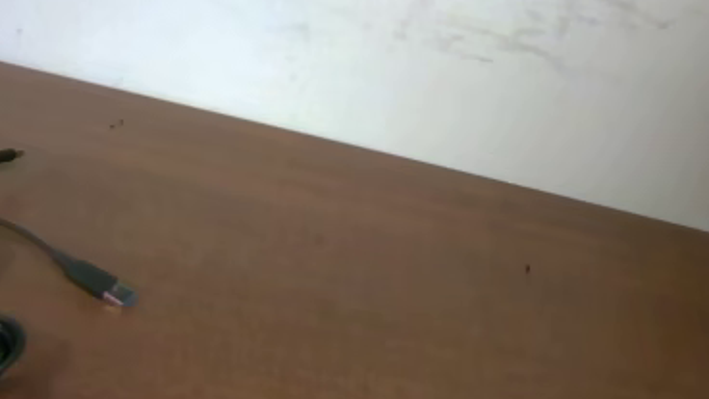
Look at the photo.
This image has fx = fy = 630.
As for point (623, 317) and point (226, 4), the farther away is point (226, 4).
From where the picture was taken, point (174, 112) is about 61 cm away.
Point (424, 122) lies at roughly 61 cm from the camera.
